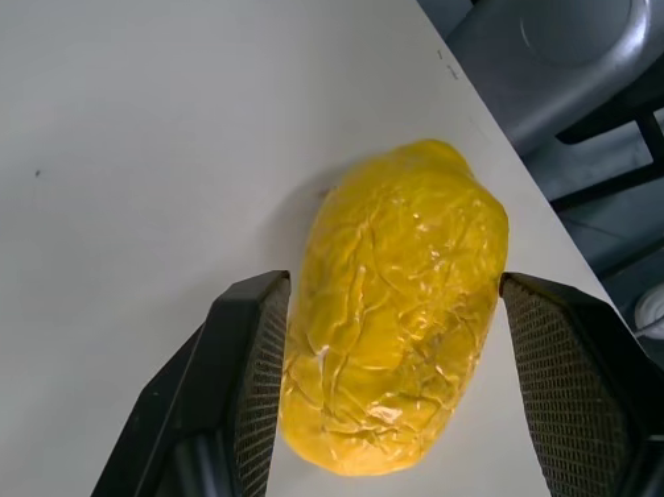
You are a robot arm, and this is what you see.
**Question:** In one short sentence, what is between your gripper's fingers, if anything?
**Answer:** A shiny, wrinkled yellow object is between the fingers.

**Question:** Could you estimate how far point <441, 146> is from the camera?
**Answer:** 11.4 cm

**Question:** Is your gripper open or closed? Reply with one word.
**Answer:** Open

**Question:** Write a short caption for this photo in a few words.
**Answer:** Wrinkled yellow object between gripper fingers

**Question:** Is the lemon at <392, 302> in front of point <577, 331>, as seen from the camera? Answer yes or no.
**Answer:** no

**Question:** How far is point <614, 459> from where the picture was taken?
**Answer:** 6.2 cm

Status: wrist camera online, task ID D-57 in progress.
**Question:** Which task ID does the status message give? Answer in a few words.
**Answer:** D-57

